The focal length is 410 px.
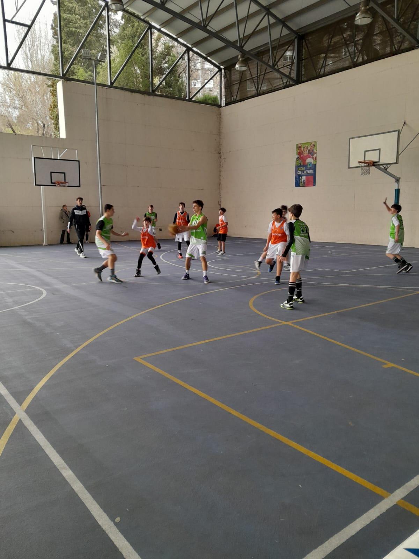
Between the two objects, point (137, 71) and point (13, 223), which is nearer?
point (13, 223)

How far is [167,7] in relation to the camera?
69.5ft

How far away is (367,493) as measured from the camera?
108 inches

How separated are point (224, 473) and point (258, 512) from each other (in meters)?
0.45

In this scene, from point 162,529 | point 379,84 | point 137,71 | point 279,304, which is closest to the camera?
point 162,529

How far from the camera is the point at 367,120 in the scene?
19.3 metres

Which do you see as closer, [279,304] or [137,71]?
[279,304]

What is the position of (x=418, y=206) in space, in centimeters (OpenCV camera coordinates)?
(918, -321, 1784)

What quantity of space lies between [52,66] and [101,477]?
3403cm

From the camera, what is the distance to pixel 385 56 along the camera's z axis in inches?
731

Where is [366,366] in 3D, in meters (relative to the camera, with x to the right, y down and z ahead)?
(1.92, 1.06, 4.97)

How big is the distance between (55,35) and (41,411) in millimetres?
31621

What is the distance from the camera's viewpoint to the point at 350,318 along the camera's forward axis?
7.16m

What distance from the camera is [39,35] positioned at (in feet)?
96.4

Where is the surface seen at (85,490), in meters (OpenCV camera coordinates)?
(-0.85, 1.43, 2.77)

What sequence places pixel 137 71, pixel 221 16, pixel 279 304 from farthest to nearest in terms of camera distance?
pixel 137 71 → pixel 221 16 → pixel 279 304

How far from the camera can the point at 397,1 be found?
16875 mm

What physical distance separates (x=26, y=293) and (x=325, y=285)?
714 centimetres

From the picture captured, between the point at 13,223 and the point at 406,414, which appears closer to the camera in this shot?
the point at 406,414

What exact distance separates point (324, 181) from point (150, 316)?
16.8m

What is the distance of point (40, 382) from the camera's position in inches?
180

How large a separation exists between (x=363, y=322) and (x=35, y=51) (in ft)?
106

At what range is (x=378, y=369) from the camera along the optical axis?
15.9ft
